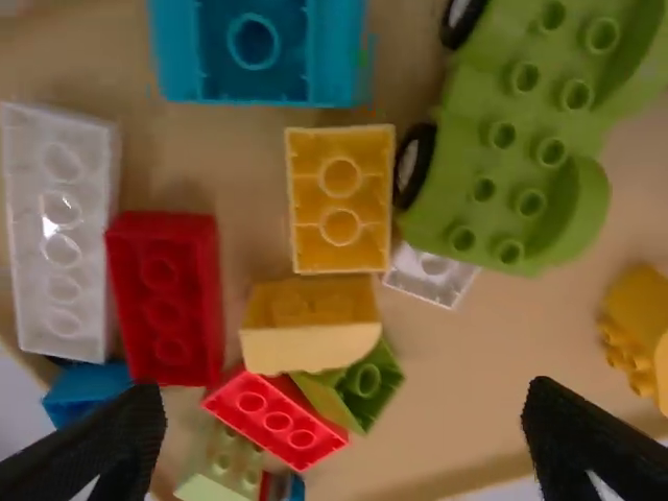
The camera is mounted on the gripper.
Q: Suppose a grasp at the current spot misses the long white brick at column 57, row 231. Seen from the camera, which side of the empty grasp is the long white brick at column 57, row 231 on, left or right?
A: Left.
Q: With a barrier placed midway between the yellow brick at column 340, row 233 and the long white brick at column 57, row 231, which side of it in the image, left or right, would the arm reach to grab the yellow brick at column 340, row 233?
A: Right.
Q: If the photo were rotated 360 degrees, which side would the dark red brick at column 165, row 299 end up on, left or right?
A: Left.
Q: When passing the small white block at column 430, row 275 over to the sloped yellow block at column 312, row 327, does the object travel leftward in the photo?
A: Yes.
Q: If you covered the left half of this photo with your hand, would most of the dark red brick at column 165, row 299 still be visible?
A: No.
